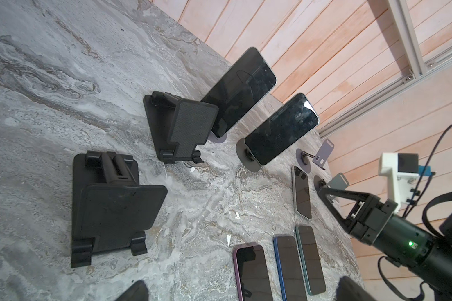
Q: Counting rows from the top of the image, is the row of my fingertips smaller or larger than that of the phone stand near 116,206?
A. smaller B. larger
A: B.
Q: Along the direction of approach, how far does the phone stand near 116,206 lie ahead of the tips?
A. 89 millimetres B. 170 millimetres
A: A.
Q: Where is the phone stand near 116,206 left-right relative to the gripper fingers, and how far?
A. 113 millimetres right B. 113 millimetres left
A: B.
